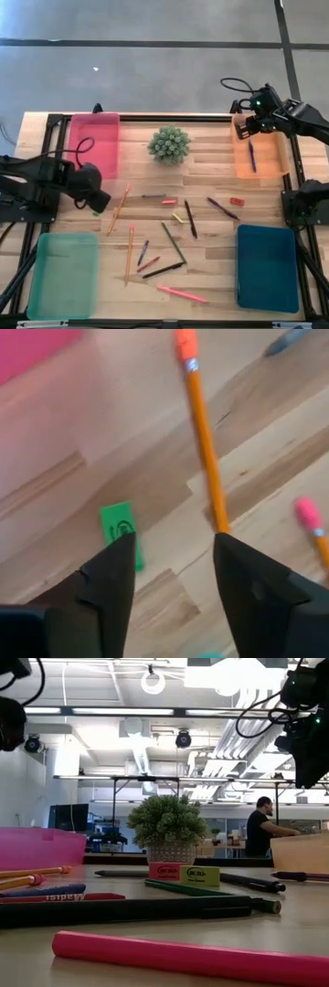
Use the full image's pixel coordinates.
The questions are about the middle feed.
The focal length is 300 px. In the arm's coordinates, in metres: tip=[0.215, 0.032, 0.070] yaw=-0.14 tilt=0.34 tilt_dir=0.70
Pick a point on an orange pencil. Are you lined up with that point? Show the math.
Orange pencil: at (204, 448)
Where the gripper would land: (137, 511)
Error right in the picture ≈ 0.046 m
Error up in the picture ≈ 0.043 m
Picture right, in the arm's axes = (cos(yaw), sin(yaw)) = (cos(-0.14), sin(-0.14)) = (0.990, -0.140)
Picture up, in the arm's axes = (-sin(yaw), cos(yaw)) = (0.140, 0.990)
Move = error right × picture right + error up × picture up = 0.046 × (0.990, -0.140) + 0.043 × (0.140, 0.990) = (0.052, 0.036) m
Goal = tip + move = (0.215, 0.032) + (0.052, 0.036) = (0.267, 0.068) m
Length of the move = √(0.052² + 0.036²) = 0.063 m
Lined up (within 0.02 m)? 0.063 ≥ 0.02, so no
